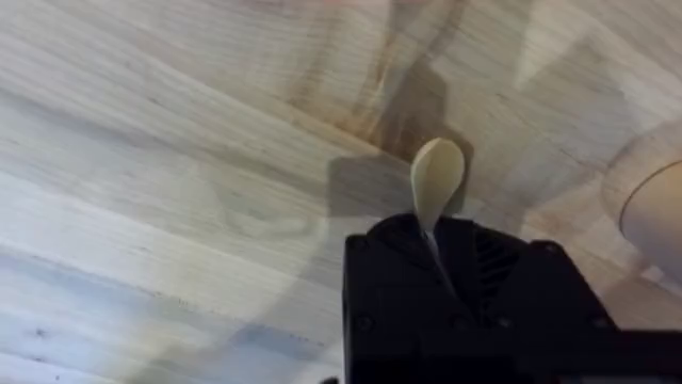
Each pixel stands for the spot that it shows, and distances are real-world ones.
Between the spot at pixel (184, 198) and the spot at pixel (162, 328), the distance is 9.9 cm.
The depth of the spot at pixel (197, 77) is 16.5 cm.
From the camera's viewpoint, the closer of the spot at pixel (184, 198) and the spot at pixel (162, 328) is the spot at pixel (184, 198).
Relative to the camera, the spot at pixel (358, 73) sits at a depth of 16.8 cm.
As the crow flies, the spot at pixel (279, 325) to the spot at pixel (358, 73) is 16.3 cm.
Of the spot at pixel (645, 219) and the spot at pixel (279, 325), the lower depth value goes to the spot at pixel (645, 219).
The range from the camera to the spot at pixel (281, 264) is 22.1 cm.
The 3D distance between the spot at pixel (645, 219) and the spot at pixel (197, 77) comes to 22.9 cm.
